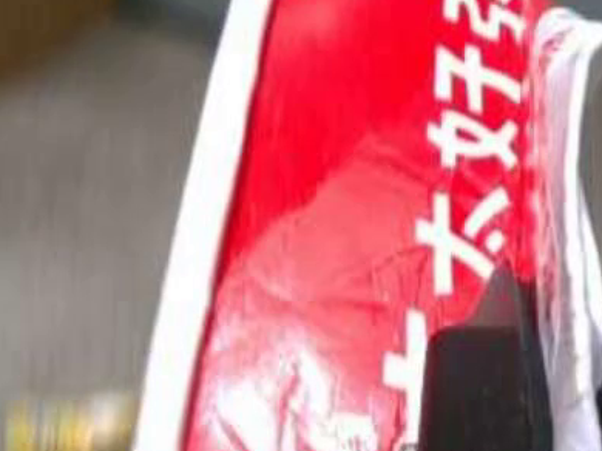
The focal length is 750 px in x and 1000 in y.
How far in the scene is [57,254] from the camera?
0.592 meters

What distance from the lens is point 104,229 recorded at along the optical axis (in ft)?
2.029

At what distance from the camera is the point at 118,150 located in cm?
68.7

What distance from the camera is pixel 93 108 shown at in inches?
28.52

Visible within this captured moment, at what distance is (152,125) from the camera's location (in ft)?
2.363

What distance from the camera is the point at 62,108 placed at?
71.7 cm

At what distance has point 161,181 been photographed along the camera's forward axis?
66.6 centimetres

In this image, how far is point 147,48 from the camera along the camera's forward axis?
809mm

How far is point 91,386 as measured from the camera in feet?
1.682

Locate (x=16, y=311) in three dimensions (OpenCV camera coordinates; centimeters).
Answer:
(-18.4, 4.5, 54.8)

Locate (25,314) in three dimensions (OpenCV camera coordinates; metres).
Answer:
(-0.178, 0.046, 0.547)

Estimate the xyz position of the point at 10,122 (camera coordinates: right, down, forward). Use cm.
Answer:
(-23.2, -6.0, 69.2)
